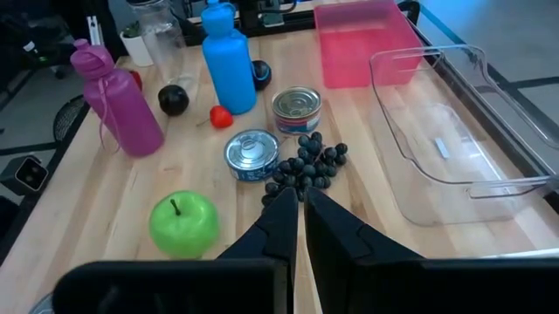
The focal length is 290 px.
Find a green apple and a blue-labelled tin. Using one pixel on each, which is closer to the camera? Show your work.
Green apple: pixel (183, 219), depth ≈ 32.4 cm
Blue-labelled tin: pixel (251, 152), depth ≈ 42.9 cm
Depths: 32.4 < 42.9
Closer to the camera: green apple
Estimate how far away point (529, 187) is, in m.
0.30
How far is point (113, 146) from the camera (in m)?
0.51
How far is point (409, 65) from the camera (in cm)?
51.5
